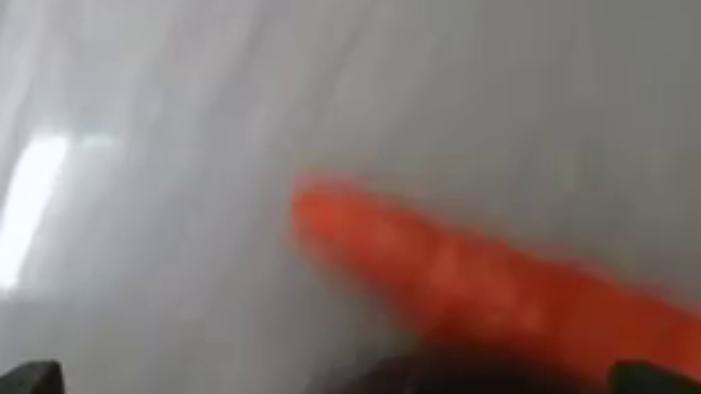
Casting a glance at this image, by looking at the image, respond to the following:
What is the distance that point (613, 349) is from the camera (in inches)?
7.32

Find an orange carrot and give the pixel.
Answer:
[653, 344]

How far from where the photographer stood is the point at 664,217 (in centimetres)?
21.2

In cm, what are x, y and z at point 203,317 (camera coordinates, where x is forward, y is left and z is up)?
(19.1, 3.3, -2.7)

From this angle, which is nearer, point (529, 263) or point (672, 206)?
point (529, 263)

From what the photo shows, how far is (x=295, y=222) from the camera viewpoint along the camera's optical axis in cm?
19.5

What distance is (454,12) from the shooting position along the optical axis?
0.675ft

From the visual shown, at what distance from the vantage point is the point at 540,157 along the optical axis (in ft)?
0.68

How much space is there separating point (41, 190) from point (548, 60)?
11.9 centimetres

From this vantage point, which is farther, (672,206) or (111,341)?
(672,206)

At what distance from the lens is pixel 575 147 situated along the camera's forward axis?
0.21 m

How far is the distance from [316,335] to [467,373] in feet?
0.14

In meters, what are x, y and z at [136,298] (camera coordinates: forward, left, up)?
(0.189, 0.048, -0.022)

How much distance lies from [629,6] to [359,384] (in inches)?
4.37

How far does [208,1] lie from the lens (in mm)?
196

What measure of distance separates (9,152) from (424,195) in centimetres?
9.3

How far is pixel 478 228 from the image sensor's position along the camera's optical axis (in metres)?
0.20
